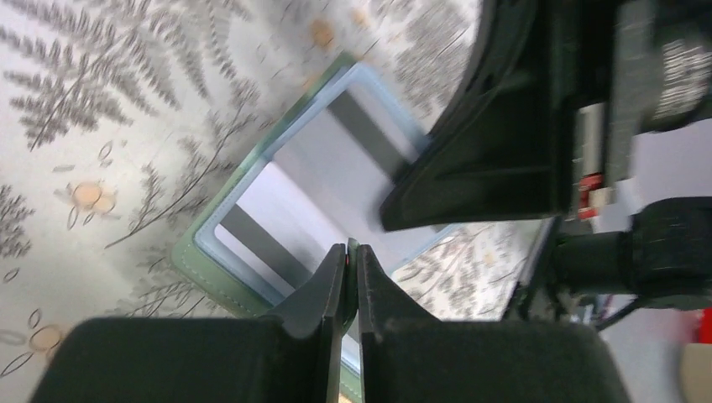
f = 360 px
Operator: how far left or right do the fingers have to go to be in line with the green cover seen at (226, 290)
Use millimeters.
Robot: Estimate: 53 mm to the left.
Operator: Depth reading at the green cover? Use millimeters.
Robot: 151 mm.
